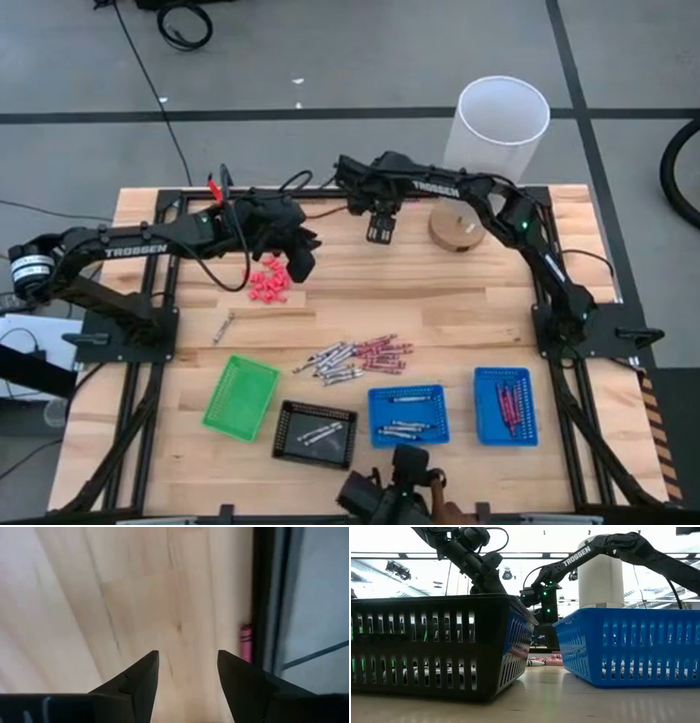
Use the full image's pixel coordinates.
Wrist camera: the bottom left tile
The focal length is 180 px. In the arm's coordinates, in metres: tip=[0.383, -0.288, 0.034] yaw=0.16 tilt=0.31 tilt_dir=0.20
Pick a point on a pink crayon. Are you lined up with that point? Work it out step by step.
Pink crayon: pixel (245, 642)
Spot straight below the gripper: (174, 637)
Gap right in the image ≈ 0.059 m
Gap up in the image ≈ -0.009 m
Image right, in the arm's axes = (cos(yaw), sin(yaw)) = (cos(0.16), sin(0.16)) = (0.987, 0.159)
Image up, in the arm's axes = (-sin(yaw), cos(yaw)) = (-0.159, 0.987)
Move = gap right * image right + gap up * image up = 0.059 * (0.987, 0.159) + (-0.009) * (-0.159, 0.987) = (0.060, 0.000) m
Goal = tip + move = (0.383, -0.288) + (0.060, 0.000) = (0.443, -0.288) m
Distance to move = sqrt(0.060^2 + 0.000^2) = 0.060 m
Lined up (within 0.02 m)? 0.060 >= 0.02, so no
